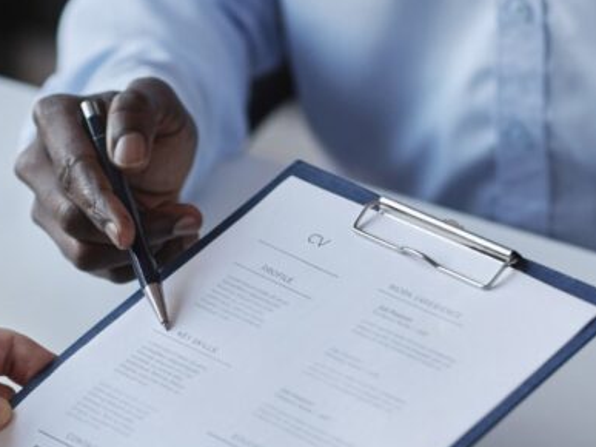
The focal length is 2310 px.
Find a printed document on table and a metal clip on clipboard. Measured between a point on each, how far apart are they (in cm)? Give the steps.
Printed document on table: at (214, 430), depth ≈ 105.3 cm
Metal clip on clipboard: at (441, 233), depth ≈ 110.6 cm
Difference in the image plane ≈ 14.2 cm
Depth difference = 110.6 − 105.3 = 5.3 cm
Distance = √(difference in the image plane² + depth difference²) = √(14.2² + 5.3²) = 15.2 cm
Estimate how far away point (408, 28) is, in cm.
142.7
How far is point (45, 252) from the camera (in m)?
1.27
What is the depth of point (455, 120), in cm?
144.1
